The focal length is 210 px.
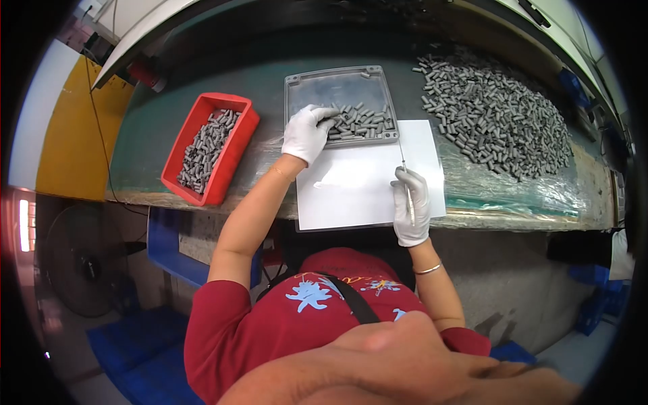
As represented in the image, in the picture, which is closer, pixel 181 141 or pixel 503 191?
pixel 503 191

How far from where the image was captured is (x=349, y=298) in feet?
0.807

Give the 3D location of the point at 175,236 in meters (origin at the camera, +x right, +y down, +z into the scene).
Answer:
(-0.757, 0.157, 0.834)

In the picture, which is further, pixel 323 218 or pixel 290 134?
pixel 323 218

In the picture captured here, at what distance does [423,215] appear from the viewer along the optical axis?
305mm

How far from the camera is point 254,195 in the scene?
1.069ft

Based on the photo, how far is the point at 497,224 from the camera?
348 mm

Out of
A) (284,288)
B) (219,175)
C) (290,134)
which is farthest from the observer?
(219,175)

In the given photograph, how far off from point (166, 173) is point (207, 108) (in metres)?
0.199

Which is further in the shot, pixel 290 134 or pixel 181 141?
pixel 181 141

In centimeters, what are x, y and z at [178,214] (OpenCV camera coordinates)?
(-72.2, 4.4, 83.5)

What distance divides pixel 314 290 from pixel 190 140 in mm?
473

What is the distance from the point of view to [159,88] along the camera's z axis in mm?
565

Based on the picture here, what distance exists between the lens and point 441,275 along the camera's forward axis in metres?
0.320

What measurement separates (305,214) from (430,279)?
27.0 cm

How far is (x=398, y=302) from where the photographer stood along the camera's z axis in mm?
228

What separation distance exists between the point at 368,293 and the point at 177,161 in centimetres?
51.4

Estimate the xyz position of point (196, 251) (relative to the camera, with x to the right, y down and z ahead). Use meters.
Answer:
(-0.622, 0.219, 0.848)

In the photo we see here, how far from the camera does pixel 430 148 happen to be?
384 millimetres

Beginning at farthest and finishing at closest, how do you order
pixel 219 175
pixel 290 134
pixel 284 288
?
pixel 219 175 → pixel 290 134 → pixel 284 288

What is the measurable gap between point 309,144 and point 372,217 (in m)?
0.177

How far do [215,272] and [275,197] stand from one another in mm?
163

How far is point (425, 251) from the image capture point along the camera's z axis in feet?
1.089
